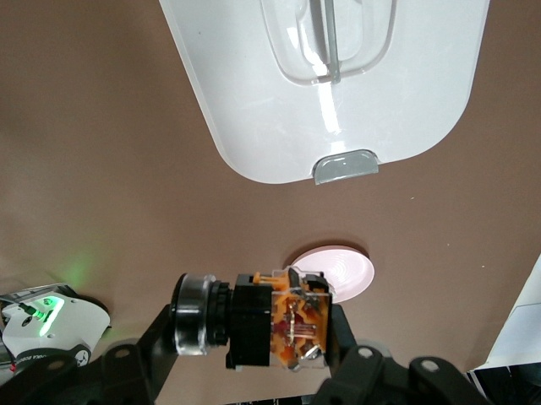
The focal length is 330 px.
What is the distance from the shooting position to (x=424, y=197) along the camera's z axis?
0.569 m

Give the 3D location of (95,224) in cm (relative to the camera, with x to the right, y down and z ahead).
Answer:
(-31.2, 3.3, 57.1)

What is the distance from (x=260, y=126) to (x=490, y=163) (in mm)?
429

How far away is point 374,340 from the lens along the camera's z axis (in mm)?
906

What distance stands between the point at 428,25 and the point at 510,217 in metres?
0.514

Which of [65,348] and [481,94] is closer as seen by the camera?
[481,94]

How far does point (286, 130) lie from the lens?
0.302 meters

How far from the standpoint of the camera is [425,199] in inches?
22.52

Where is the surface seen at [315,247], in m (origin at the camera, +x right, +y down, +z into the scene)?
(0.083, 0.081, 0.641)

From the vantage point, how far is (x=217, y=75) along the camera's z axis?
0.876 feet

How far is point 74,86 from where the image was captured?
0.414m

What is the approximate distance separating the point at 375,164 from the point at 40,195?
20.25 inches

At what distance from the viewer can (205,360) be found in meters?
0.931

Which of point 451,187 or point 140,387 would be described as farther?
point 451,187

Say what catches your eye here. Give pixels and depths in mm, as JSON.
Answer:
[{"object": "orange switch", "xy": [275, 324], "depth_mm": 135}]

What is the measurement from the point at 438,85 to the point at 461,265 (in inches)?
21.59

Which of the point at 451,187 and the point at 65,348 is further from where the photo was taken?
the point at 65,348

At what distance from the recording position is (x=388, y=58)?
26.4cm
